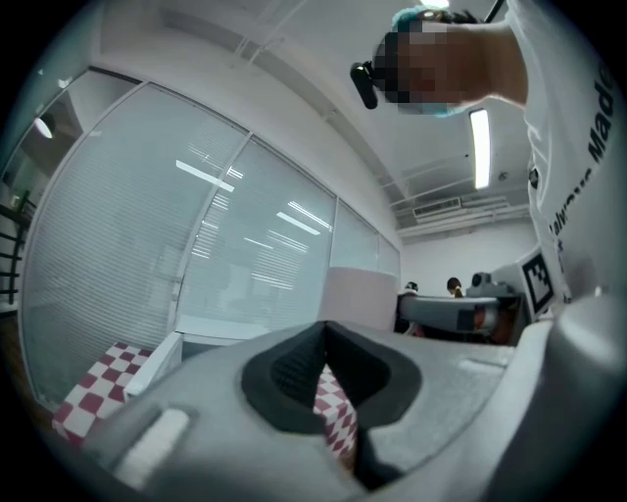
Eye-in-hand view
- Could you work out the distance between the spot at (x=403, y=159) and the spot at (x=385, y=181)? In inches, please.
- I'd say 26.7 inches.
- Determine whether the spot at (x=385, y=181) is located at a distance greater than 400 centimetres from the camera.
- no
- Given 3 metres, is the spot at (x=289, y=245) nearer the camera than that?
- yes
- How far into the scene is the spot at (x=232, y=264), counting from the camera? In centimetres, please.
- About 83.9 centimetres.
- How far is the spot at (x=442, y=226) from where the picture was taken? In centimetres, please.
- It's about 232.7 centimetres away.
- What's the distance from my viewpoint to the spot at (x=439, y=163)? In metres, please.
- The camera is 1.765 metres from the spot at (x=439, y=163).
